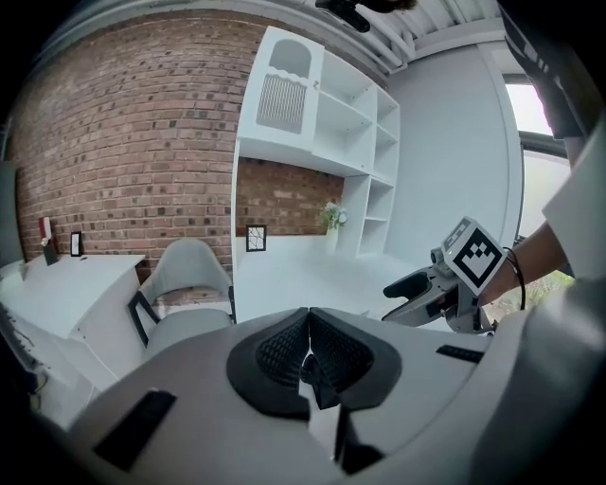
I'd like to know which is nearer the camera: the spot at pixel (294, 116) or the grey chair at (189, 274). the spot at pixel (294, 116)
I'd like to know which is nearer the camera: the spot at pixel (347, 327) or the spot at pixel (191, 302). the spot at pixel (347, 327)
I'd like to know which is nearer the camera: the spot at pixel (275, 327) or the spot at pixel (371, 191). the spot at pixel (275, 327)
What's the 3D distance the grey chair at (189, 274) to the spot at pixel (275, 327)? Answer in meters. 0.860 m
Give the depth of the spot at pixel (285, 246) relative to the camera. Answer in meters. 0.870 m
